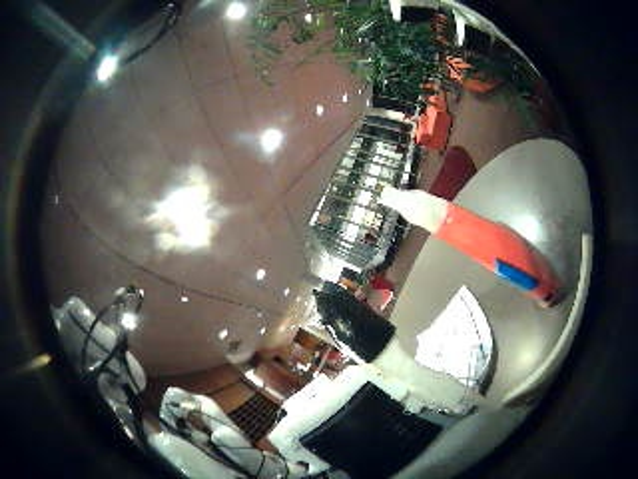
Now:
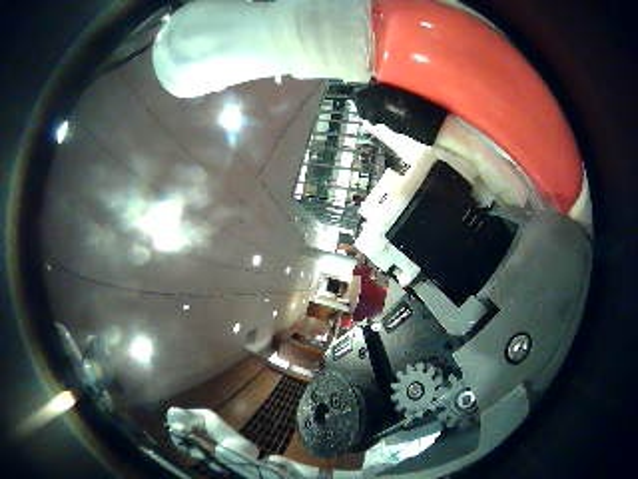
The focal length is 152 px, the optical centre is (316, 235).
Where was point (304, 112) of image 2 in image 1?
[334, 147]
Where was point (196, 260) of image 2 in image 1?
[205, 258]
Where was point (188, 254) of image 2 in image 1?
[199, 249]
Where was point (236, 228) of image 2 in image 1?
[249, 239]
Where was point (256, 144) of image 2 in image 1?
[286, 167]
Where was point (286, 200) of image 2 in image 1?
[301, 224]
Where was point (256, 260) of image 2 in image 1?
[259, 274]
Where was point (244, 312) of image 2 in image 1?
[234, 321]
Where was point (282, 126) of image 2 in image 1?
[312, 156]
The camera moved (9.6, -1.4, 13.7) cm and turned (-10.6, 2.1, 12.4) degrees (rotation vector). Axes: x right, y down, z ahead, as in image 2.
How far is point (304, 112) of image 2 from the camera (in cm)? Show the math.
In image 1: (334, 147)
Lens distortion: too large to triangulate
Depth by eye ≈ 393.6 cm
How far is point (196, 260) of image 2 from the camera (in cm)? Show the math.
In image 1: (205, 258)
Lens distortion: too large to triangulate
Depth by eye ≈ 201.6 cm
